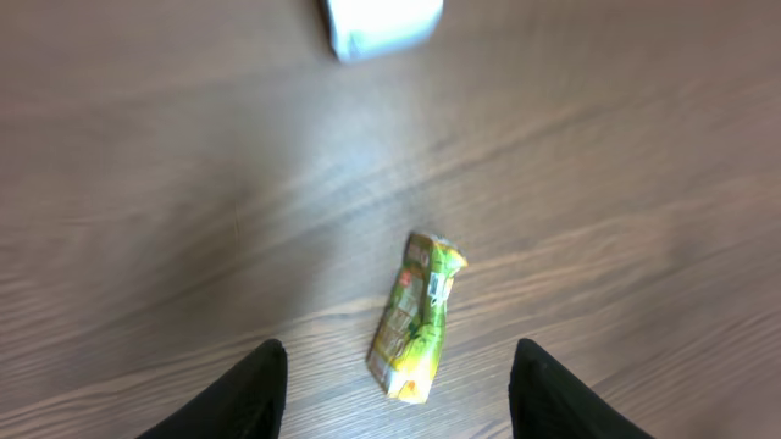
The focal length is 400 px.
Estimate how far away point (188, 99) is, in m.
0.321
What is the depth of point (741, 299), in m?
0.462
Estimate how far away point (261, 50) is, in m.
0.331
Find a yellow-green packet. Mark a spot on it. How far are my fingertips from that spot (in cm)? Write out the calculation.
Where the fingertips would meet: at (388, 361), depth ≈ 9.5 cm
Yellow-green packet: at (403, 360), depth ≈ 31.6 cm
Ahead = object depth − fingertip depth = 31.6 − 9.5 = 22.1 cm
Right of the fingertips ≈ 1.0 cm
Down from the fingertips ≈ 7.8 cm
Straight-line distance = √(ahead² + right² + down²) = √(22.1² + 1.0² + 7.8²) = 23.5 cm
